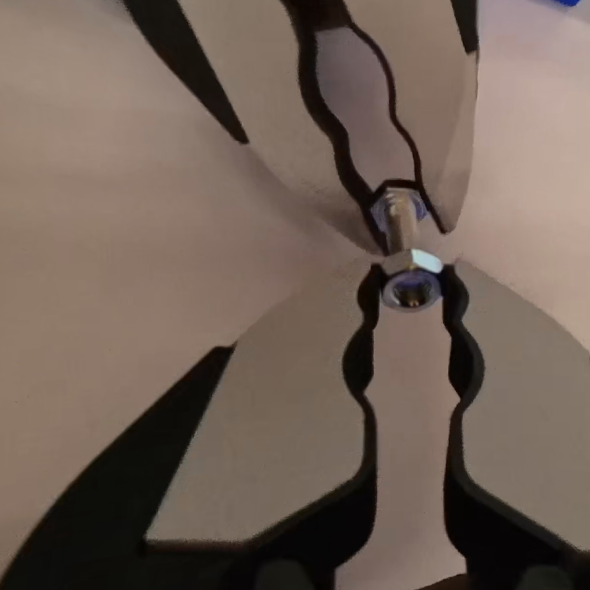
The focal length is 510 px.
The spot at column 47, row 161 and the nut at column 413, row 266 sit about 14 cm from each other.
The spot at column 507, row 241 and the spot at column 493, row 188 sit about 3 cm from each other.
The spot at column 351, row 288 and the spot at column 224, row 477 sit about 5 cm from each other.
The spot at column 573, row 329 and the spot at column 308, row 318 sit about 18 cm from each other.
